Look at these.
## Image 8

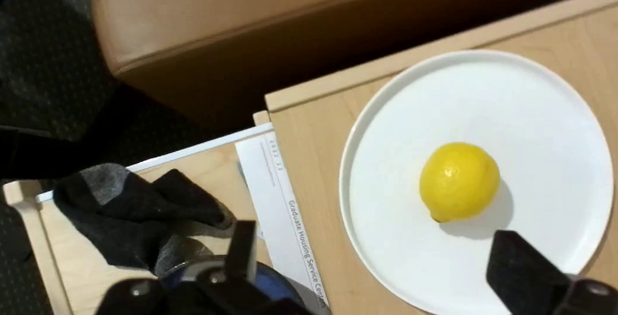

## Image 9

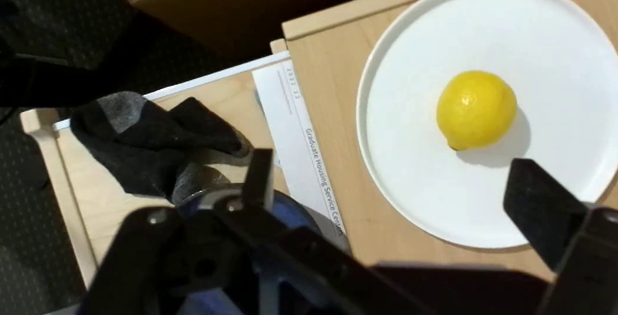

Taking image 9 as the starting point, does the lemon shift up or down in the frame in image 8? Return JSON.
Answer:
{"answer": "down"}
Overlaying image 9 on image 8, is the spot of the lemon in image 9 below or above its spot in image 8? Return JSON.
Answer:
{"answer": "above"}
